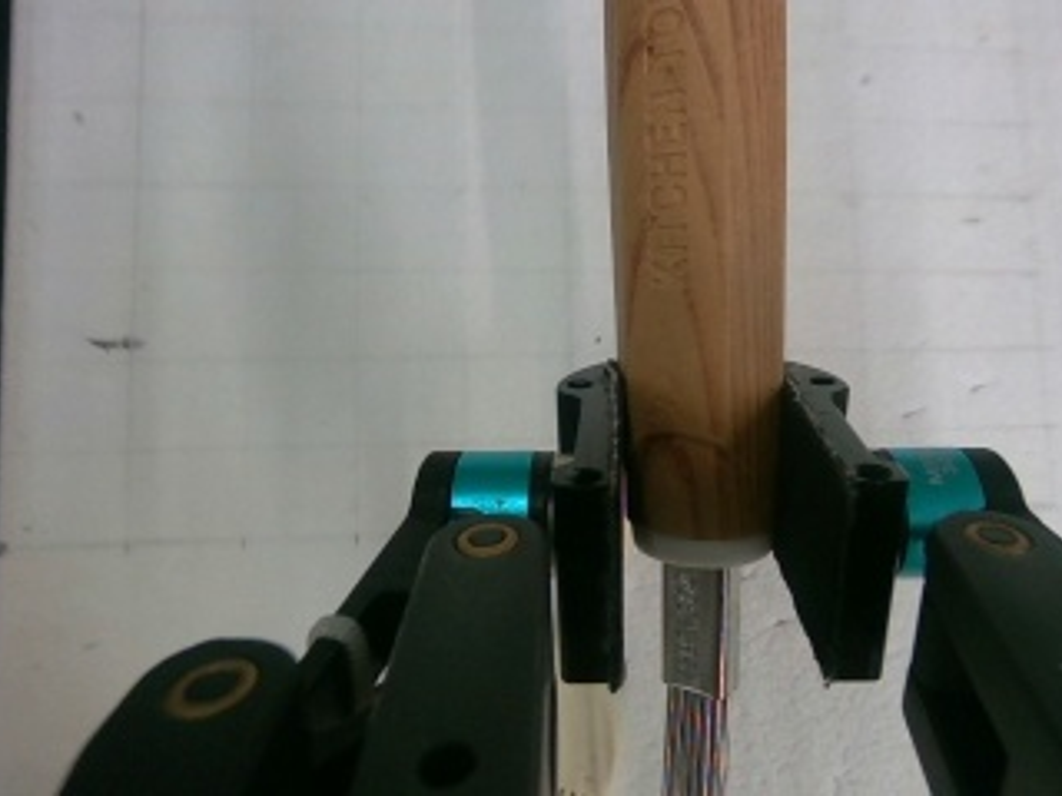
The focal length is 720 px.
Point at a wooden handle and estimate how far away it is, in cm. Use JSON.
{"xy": [695, 51], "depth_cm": 8.8}
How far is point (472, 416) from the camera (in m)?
0.163
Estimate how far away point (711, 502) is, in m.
0.097
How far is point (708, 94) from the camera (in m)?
0.089
